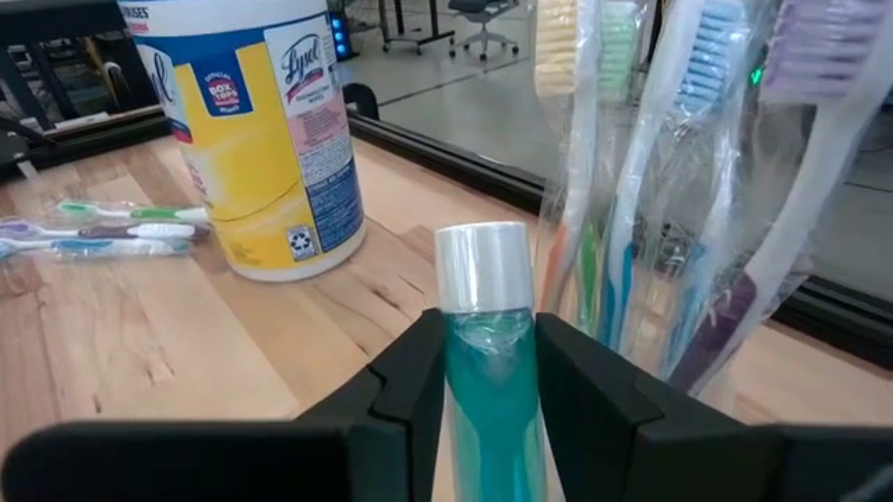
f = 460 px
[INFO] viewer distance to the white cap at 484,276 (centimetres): 10
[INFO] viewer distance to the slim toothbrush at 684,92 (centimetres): 11
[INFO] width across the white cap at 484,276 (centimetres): 2
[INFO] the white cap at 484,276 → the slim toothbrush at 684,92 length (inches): 3
